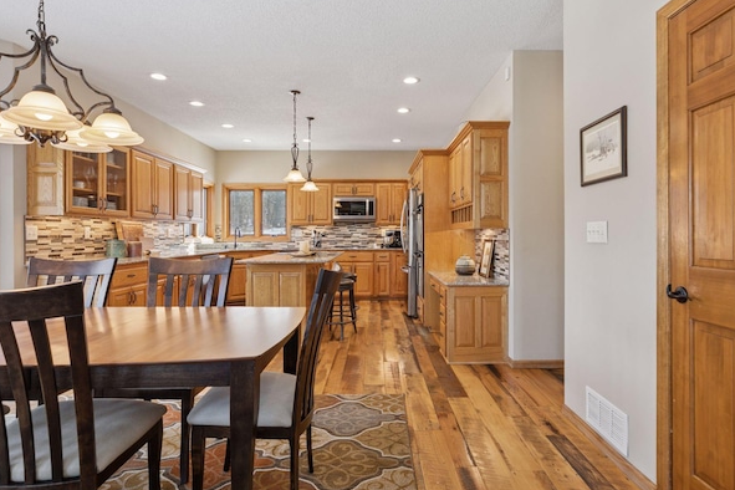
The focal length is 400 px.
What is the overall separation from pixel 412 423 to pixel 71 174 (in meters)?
3.75

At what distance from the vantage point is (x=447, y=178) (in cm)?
474

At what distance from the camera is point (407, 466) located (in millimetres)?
1970

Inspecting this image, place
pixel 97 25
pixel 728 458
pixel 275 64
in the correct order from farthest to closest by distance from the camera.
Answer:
pixel 275 64
pixel 97 25
pixel 728 458

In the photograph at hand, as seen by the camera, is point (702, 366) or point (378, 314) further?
point (378, 314)

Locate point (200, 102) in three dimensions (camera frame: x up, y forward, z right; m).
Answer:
(1.70, 4.78, -1.99)

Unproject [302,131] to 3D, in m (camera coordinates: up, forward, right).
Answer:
(1.73, 6.04, -0.98)

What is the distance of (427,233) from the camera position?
4.76 meters

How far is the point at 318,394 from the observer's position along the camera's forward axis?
2871 mm

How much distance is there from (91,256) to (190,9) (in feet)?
9.58

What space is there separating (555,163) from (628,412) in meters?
2.16

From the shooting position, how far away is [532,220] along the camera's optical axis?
11.2 feet

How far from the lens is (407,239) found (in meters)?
5.61

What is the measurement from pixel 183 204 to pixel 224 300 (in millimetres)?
4096

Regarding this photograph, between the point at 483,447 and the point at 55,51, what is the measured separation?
4472 mm

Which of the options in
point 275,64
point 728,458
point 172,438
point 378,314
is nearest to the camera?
point 728,458

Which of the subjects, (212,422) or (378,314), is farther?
(378,314)

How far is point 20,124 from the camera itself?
180 cm

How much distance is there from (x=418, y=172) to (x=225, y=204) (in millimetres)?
4044

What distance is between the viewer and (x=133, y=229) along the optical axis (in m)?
4.89

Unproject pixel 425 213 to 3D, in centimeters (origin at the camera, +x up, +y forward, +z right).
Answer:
(38, 473, 70)

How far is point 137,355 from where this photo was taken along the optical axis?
1297 millimetres

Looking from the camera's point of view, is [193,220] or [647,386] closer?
[647,386]
